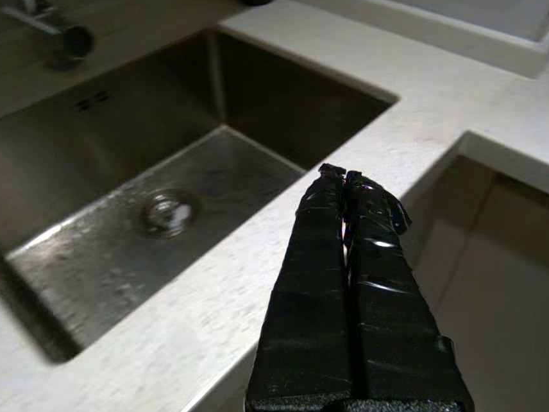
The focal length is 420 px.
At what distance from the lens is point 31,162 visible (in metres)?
0.636

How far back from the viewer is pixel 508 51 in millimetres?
591

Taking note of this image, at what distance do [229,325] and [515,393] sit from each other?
721 mm

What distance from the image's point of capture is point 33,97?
0.612m

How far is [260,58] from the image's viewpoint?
0.721 m

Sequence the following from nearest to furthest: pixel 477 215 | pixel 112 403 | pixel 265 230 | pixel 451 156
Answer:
pixel 112 403
pixel 265 230
pixel 451 156
pixel 477 215

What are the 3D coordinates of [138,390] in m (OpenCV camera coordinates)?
(-0.099, 0.134, 0.305)

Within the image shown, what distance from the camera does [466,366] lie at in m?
0.837

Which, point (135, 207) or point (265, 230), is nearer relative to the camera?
point (265, 230)

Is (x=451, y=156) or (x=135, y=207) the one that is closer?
(x=451, y=156)

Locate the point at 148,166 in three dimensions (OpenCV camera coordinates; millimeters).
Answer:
(-234, -73, 800)

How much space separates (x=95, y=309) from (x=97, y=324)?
0.083ft

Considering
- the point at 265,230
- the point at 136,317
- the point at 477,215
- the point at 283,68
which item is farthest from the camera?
the point at 283,68

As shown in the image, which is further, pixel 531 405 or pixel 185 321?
pixel 531 405

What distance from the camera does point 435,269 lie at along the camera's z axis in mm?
725

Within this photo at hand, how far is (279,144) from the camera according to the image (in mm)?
810

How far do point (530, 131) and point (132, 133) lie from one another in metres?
0.614

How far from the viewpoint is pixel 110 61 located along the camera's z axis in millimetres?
680

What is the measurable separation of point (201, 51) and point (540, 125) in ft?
1.836

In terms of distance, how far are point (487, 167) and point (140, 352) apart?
46.4cm

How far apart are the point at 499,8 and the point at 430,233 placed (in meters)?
0.348

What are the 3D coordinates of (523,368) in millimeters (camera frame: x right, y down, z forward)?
(450, 294, 716)

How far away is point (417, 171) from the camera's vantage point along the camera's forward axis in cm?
45.7
